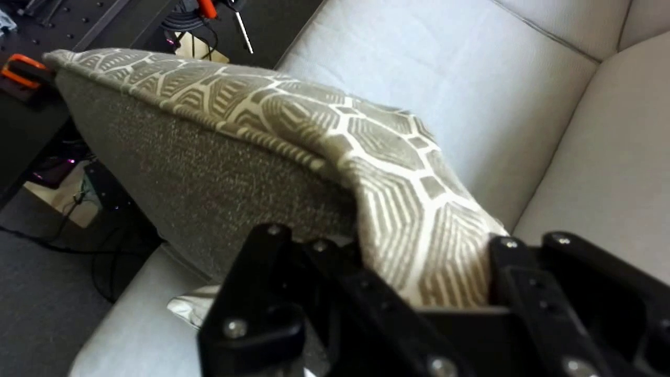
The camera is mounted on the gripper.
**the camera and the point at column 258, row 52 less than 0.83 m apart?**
no

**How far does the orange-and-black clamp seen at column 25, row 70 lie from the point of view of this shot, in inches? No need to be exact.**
16 in

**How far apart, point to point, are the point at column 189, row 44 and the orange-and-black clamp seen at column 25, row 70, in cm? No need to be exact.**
73 cm

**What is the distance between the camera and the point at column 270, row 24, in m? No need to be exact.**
1.27 m

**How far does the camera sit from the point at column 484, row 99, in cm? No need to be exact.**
84 cm

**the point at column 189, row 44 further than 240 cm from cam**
no

